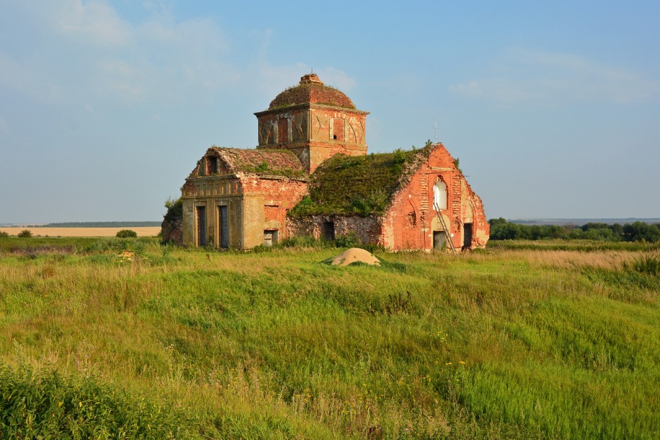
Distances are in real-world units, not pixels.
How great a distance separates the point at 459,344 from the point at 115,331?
20.4 feet

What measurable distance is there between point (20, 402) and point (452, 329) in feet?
24.1

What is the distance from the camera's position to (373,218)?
23875mm

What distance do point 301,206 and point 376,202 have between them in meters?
4.68

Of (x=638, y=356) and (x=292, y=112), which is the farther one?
(x=292, y=112)

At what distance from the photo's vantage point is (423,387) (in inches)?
299

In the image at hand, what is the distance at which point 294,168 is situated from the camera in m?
28.3

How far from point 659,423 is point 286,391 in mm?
4662

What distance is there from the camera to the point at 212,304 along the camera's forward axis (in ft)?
41.0

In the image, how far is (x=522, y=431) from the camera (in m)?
6.21

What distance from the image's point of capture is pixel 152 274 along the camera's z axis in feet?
49.0

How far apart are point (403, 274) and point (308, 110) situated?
1550cm

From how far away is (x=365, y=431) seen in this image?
19.2ft

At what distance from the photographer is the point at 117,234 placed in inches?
1955

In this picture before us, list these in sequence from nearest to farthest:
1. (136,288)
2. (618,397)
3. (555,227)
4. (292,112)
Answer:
(618,397) → (136,288) → (292,112) → (555,227)

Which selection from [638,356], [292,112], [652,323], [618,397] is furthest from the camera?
[292,112]

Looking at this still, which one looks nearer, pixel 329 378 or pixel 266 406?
pixel 266 406

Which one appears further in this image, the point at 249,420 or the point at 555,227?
the point at 555,227

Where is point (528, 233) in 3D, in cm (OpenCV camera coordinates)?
(1955, 130, 5397)

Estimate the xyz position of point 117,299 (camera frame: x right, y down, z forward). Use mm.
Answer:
(-4956, 1855, 12773)

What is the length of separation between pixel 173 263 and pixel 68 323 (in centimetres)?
765

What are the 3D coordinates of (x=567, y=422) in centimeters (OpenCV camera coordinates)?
(282, 240, 649)

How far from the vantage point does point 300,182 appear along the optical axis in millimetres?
27766
